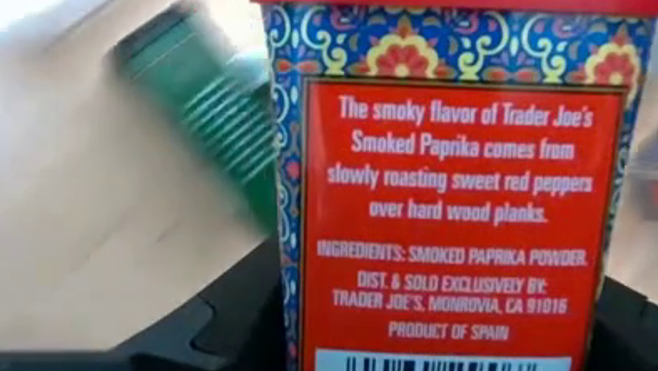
What's the depth to point <114, 241>? Measure in mm.
Answer: 223 mm.
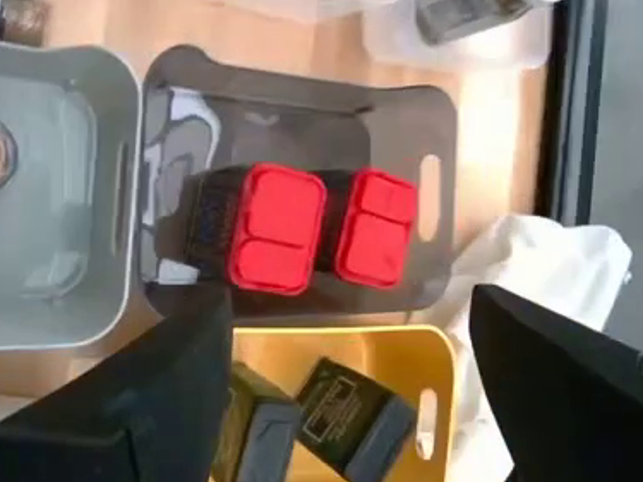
What's the depth to point <282, 103>? Measure in mm.
Answer: 382 mm.
